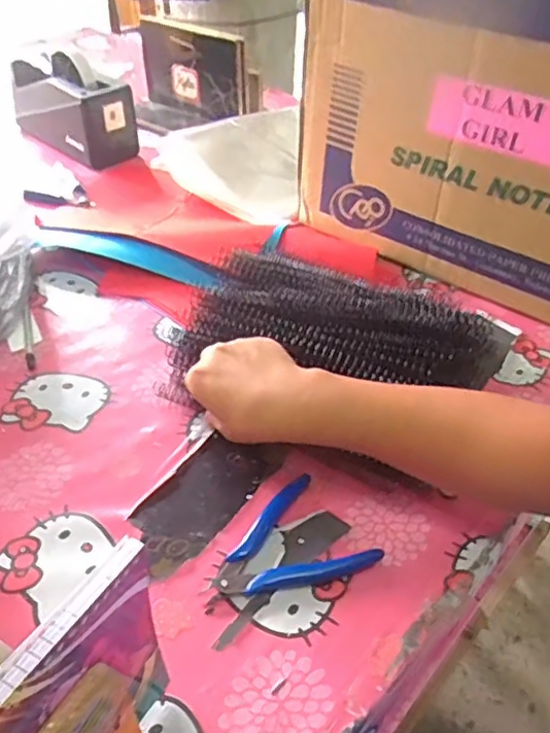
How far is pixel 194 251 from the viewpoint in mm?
674

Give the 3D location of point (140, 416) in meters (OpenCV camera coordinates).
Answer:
(-0.113, 0.043, 0.528)

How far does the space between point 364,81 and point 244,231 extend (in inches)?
7.28

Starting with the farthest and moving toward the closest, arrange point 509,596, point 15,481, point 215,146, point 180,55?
point 509,596, point 180,55, point 215,146, point 15,481

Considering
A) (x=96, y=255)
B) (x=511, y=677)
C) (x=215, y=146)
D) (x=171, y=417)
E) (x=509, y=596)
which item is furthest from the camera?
(x=509, y=596)

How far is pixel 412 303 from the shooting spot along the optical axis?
1.744 ft

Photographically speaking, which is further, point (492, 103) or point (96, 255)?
point (96, 255)

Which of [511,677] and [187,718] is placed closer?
[187,718]

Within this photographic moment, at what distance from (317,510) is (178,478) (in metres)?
0.111

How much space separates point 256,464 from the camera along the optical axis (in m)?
0.494

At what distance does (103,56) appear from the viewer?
4.185ft

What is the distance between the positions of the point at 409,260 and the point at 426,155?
0.111m

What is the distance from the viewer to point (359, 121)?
67.0 cm

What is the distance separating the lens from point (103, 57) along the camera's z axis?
50.25 inches

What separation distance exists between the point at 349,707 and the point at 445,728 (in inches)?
37.31

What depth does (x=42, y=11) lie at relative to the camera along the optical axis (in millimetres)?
1986

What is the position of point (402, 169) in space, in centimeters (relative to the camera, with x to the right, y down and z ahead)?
(12.8, -19.5, 66.0)

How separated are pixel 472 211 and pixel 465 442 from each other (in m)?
0.306

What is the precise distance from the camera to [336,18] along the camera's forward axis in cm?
63.4

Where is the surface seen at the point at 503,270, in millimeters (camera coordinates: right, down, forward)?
(227, -93, 639)

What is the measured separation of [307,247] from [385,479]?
0.322 metres

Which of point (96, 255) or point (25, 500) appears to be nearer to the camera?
point (25, 500)

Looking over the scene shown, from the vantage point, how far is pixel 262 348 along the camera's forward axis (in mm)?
454
